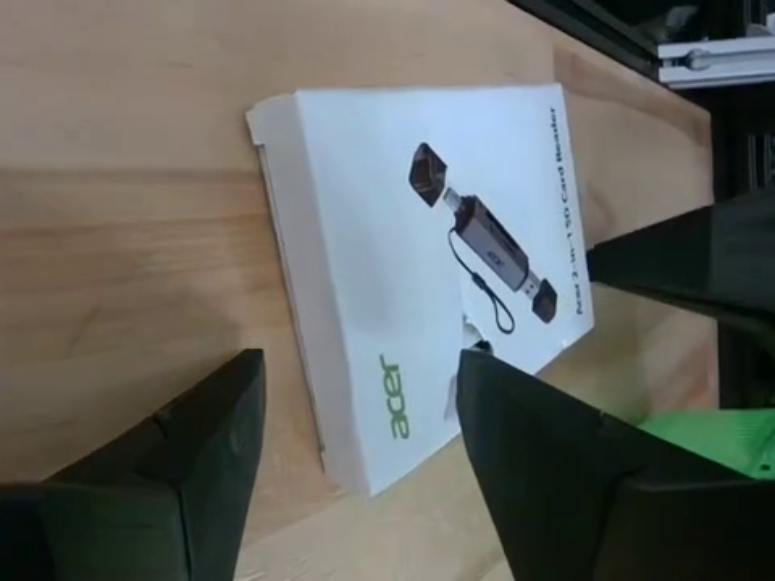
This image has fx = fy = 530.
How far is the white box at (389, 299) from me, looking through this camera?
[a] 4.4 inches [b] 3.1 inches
[a]
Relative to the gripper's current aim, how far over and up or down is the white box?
Right by 0.2 inches and up by 0.6 inches.
